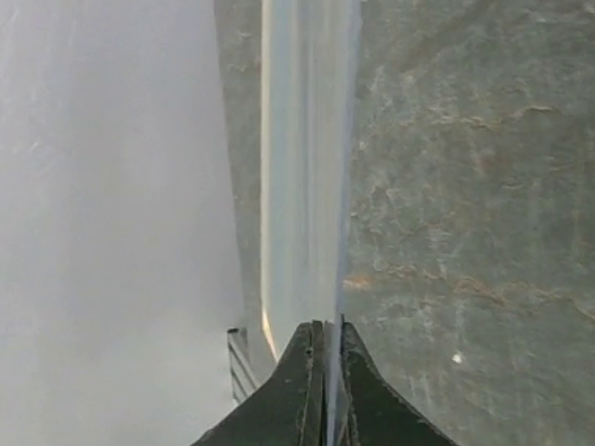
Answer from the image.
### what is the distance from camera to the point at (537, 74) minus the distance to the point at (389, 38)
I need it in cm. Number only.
-8.2

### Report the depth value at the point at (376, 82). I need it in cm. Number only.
27.5

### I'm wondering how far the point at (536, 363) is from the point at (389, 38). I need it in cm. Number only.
13.5

